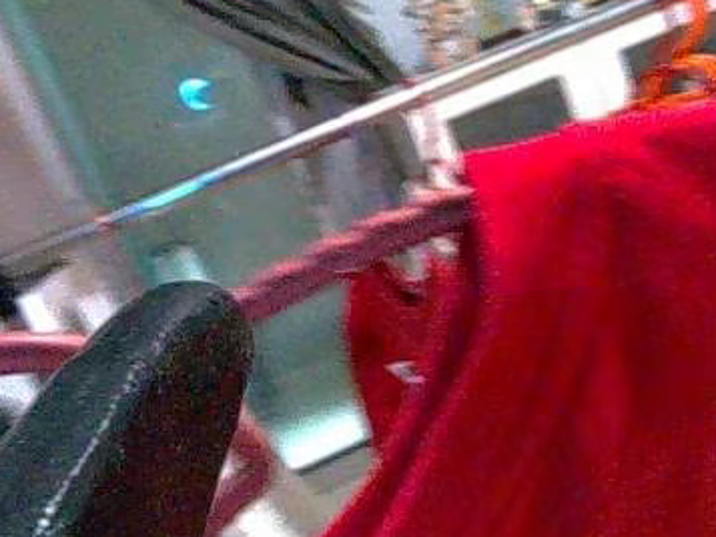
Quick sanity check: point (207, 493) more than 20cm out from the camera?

Nope

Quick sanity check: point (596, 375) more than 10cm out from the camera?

Yep

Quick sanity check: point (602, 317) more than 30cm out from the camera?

Nope

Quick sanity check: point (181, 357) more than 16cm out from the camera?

Nope

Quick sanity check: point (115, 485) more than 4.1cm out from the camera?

Yep

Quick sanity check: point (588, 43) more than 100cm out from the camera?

Nope

